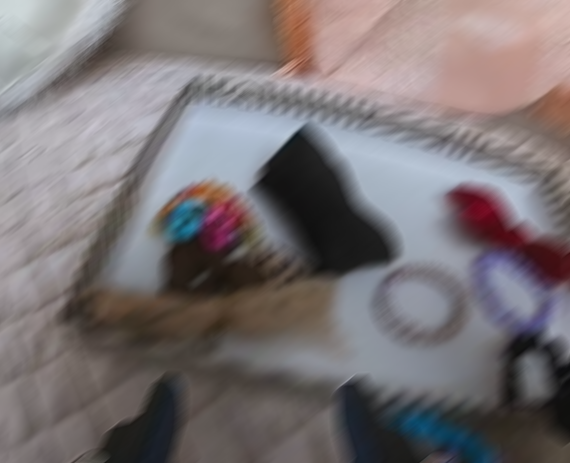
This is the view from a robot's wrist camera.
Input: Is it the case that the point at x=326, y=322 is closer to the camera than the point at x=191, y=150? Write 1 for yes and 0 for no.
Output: 1
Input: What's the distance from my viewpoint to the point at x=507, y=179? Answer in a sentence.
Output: It's about 334 millimetres away.
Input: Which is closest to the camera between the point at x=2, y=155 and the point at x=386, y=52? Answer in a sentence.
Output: Pretty sure it's the point at x=2, y=155.
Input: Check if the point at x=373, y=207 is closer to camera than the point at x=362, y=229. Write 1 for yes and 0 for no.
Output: 0
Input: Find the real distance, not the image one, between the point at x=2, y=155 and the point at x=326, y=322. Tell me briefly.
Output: About 301 millimetres apart.
